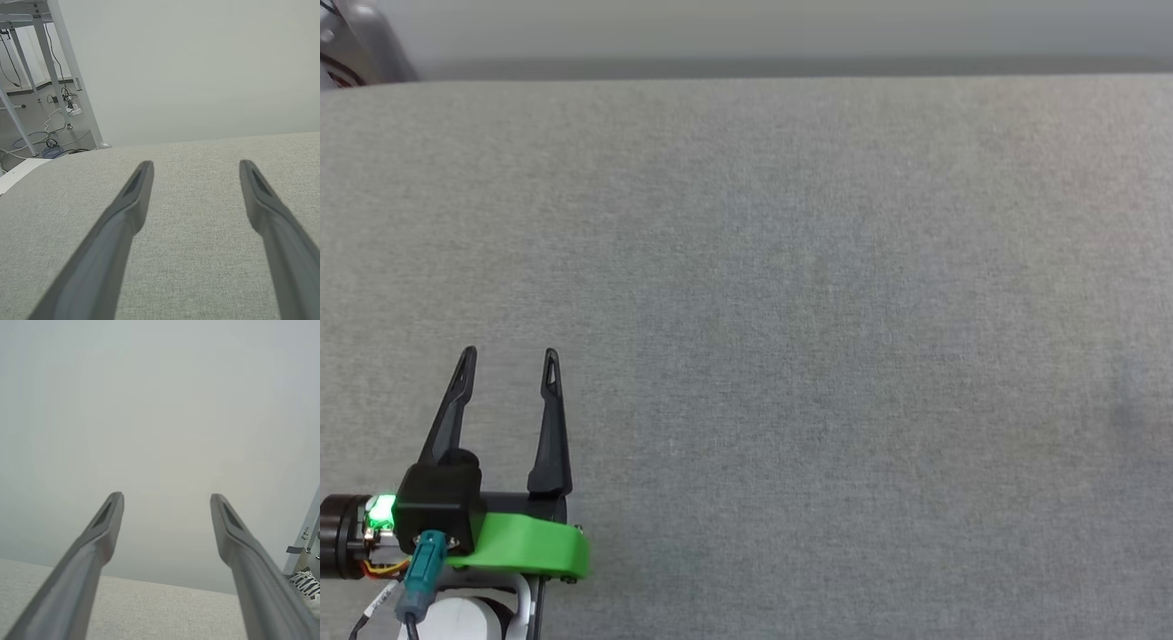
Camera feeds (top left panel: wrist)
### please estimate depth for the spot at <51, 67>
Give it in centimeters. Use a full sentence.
The spot at <51, 67> has a depth from the camera of 142.0 centimeters.

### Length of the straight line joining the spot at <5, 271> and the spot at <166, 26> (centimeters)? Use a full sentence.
Going straight from the spot at <5, 271> to the spot at <166, 26> covers 55.5 centimeters.

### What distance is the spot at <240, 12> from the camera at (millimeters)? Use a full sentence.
The distance between the lens and the spot at <240, 12> is 472 millimeters.

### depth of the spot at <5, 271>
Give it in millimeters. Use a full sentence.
The spot at <5, 271> appears at a camera distance of 253 millimeters.

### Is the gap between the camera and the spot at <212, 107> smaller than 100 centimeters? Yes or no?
Yes.

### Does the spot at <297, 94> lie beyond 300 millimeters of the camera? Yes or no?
Yes.

